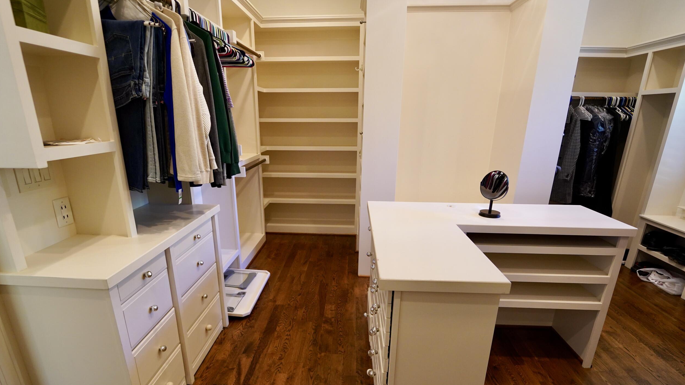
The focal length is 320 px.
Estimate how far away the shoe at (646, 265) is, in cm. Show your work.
Edge pixels: (630, 270), (661, 266)
Physical size parallel to the image plane ≈ 30.7 cm
Size in pixels = √((661 − 630)² + (270 − 266)²) = 31 px
Depth = focal length × physical size ÷ size in pixels = 320 × 30.7 ÷ 31 = 316.9 cm
